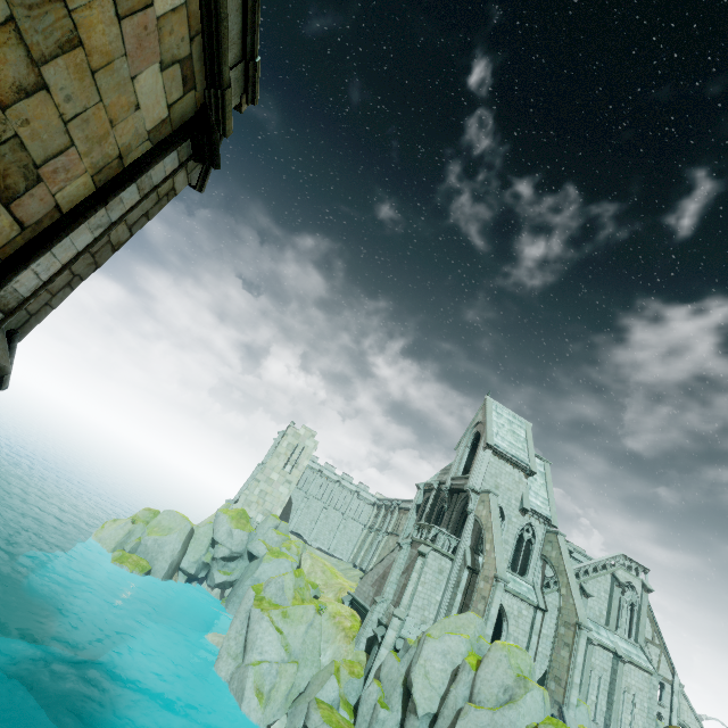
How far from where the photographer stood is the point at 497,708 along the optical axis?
55.0ft

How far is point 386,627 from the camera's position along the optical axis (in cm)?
2625

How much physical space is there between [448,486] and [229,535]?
25361 mm

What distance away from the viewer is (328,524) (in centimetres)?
6009

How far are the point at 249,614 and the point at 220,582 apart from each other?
649 inches

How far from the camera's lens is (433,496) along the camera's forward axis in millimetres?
36750

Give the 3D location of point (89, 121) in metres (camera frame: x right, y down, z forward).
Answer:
(-3.45, -3.05, 4.57)

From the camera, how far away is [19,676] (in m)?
19.8

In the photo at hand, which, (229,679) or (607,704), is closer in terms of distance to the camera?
(229,679)

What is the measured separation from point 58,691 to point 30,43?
99.8 feet

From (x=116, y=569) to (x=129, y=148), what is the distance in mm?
40388

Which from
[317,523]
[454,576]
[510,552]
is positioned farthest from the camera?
[317,523]

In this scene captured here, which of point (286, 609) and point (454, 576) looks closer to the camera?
point (286, 609)

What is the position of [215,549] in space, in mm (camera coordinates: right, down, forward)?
(-16542, 20725, 40562)

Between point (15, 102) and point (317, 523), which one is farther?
point (317, 523)

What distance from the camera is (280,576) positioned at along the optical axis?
1101 inches

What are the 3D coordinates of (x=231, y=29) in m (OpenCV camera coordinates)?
(-2.16, -5.45, 5.93)

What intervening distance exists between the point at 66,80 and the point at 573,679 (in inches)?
1355

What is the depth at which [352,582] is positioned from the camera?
4525 cm

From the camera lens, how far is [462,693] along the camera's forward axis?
1822 centimetres

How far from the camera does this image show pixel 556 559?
28.9 meters

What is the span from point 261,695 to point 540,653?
21.4m

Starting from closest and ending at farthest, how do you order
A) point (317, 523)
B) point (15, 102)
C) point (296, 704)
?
point (15, 102)
point (296, 704)
point (317, 523)
